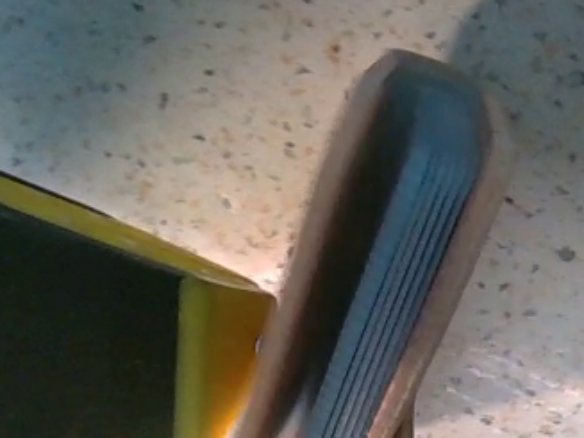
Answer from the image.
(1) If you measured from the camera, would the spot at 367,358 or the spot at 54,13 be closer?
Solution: The spot at 367,358.
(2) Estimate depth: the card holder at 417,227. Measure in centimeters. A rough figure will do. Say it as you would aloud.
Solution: Fourteen centimetres.
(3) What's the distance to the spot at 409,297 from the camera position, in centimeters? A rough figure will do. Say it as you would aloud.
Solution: Fourteen centimetres.
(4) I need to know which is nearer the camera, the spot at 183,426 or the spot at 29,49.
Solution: The spot at 183,426.
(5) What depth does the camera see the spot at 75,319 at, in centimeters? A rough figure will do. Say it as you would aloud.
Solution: Ten centimetres.
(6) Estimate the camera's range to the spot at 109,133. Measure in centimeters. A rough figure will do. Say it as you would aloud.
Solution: Nineteen centimetres.
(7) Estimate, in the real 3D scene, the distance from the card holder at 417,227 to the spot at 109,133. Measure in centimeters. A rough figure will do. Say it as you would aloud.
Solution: Nine centimetres.
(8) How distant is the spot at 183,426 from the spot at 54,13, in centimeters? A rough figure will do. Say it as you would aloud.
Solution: Twelve centimetres.
